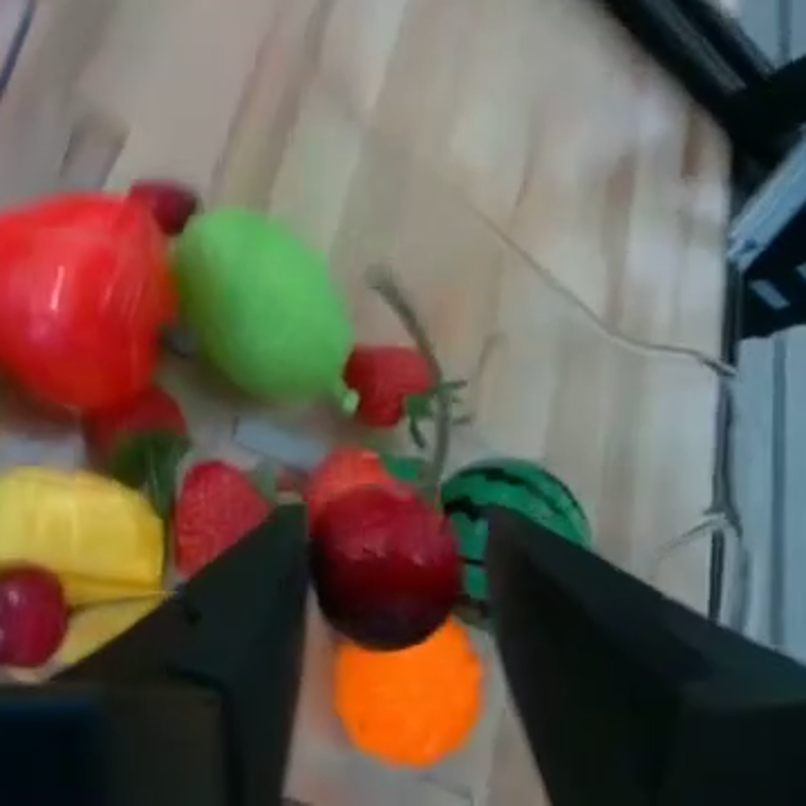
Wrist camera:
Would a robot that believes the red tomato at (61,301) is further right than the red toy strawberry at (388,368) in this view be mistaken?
yes
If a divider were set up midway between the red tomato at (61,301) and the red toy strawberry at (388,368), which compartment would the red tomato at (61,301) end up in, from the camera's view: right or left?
left
